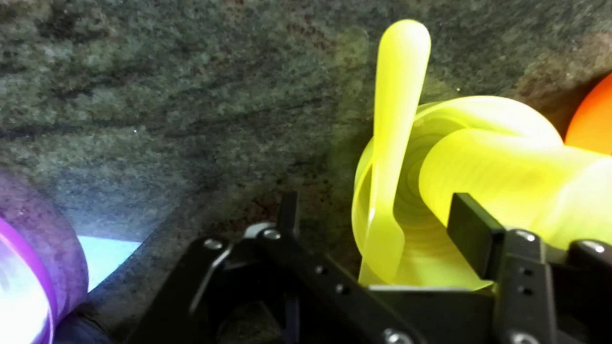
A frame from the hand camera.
lens-to-pixel (180,145) distance: 21cm
farther from camera (the knife @ (391,152) vs pixel (136,80)): Pixel (136,80)
the knife @ (391,152)–the bowl @ (497,110) distance: 6cm
pixel (83,111) distance from pixel (136,80): 4cm
farther from lens, pixel (442,140) or the bowl @ (497,110): Pixel (442,140)
pixel (134,197) / pixel (552,102) distance: 27cm
